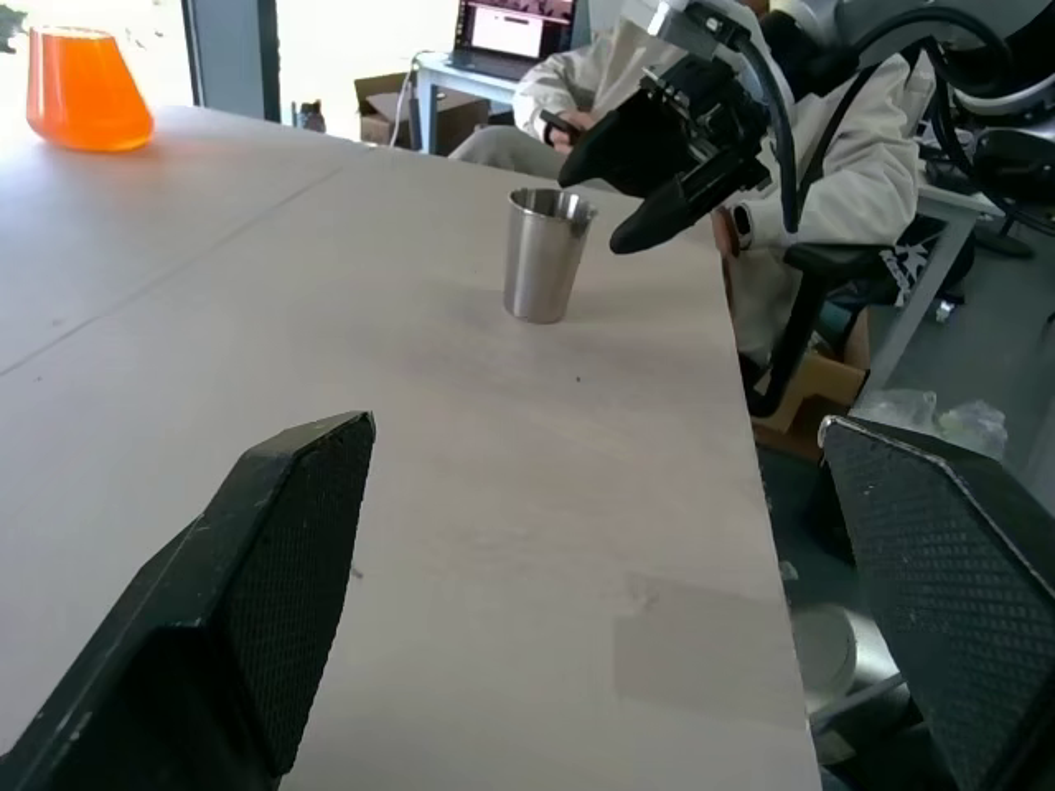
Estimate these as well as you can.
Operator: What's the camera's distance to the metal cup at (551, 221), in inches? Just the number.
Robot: 15.0
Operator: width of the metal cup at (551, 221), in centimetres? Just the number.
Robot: 4.4
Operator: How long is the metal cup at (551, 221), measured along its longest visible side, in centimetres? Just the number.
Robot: 8.5
